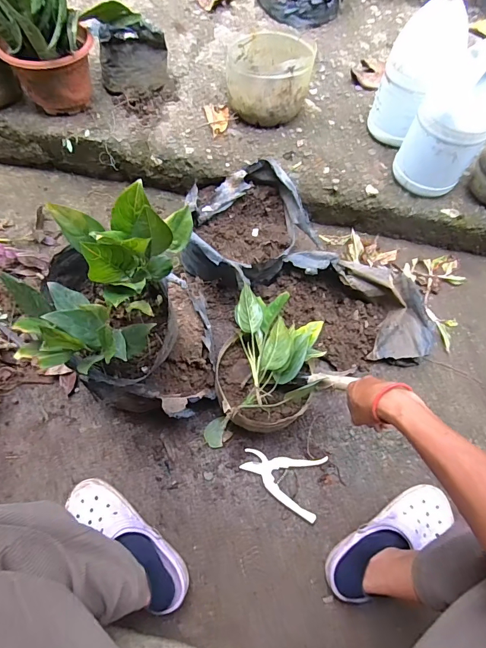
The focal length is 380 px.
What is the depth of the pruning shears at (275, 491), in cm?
72.1
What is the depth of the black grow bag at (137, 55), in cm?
96.7
